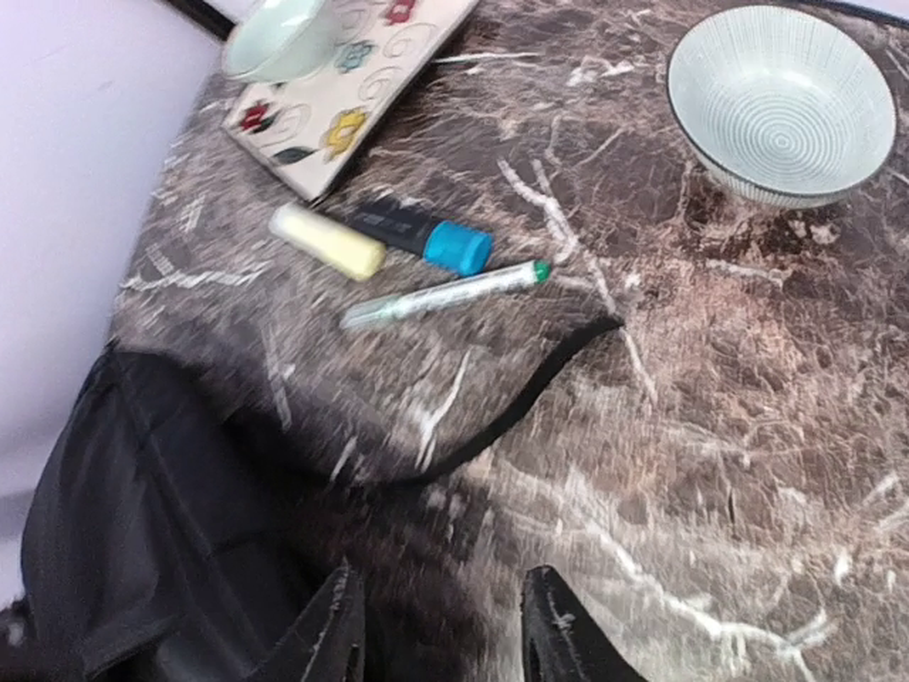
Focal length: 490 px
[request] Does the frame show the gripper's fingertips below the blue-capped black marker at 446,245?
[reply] Yes.
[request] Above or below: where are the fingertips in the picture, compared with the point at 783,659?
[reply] The fingertips appear above the point at 783,659 in the picture.
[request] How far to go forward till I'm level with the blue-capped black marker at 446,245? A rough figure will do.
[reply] 21 centimeters ahead.
